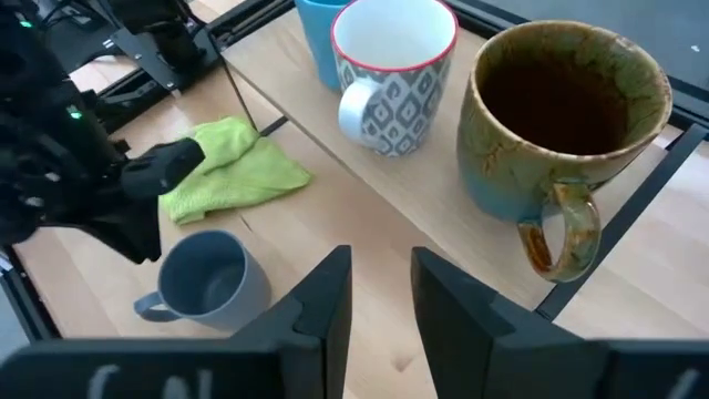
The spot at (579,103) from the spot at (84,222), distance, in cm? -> About 36.4 centimeters apart.
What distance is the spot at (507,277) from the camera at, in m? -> It's 0.252 meters away.
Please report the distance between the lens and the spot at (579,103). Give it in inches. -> Roughly 8.7 inches from the viewpoint.
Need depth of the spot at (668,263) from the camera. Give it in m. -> The depth is 0.388 meters.
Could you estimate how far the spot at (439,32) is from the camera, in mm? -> 226 millimeters, roughly.
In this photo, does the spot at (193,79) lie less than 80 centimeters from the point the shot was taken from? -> yes
